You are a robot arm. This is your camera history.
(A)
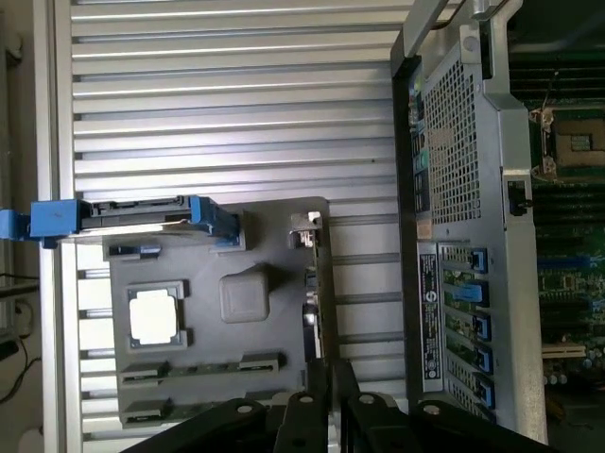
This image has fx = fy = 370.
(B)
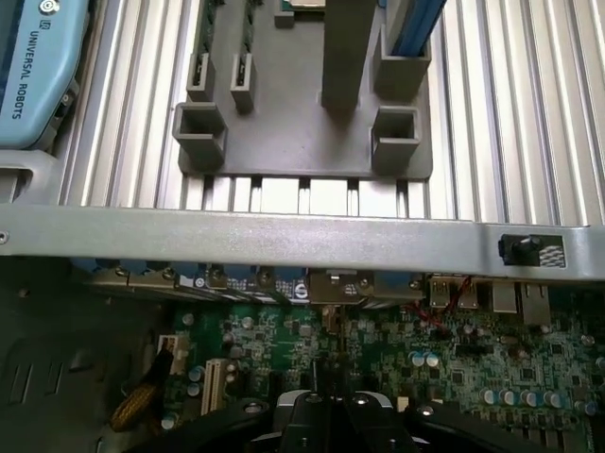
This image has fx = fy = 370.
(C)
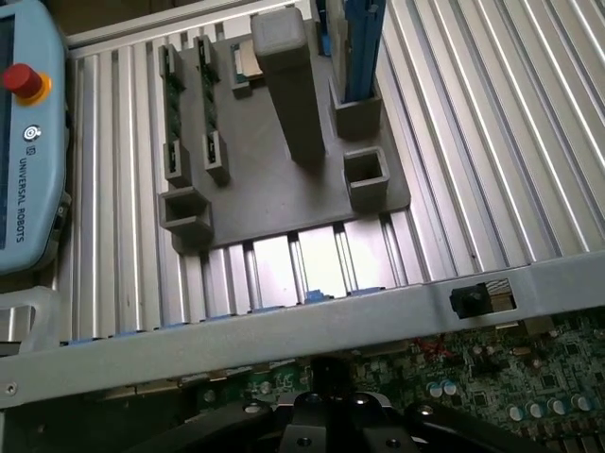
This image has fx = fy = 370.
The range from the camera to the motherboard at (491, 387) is 10 inches.
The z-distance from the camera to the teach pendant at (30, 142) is 13 inches.
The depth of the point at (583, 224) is 11 inches.
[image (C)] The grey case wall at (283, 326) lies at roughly 5 inches from the camera.
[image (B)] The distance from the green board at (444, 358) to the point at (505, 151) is 7 inches.
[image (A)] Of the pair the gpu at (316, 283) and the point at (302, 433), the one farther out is the gpu at (316, 283).
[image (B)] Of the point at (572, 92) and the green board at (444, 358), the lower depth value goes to the green board at (444, 358).
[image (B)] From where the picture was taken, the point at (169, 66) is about 13 inches away.
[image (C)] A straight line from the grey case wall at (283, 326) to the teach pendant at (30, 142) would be 13 inches long.
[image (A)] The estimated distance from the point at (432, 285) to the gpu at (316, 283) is 5 inches.
